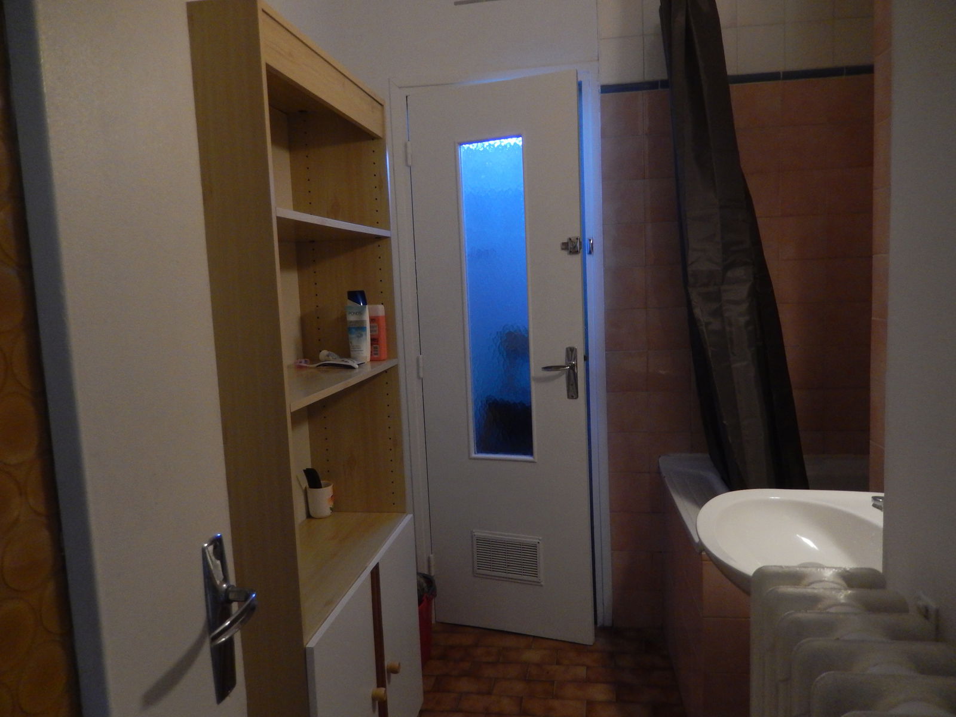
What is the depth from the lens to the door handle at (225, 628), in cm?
74.9
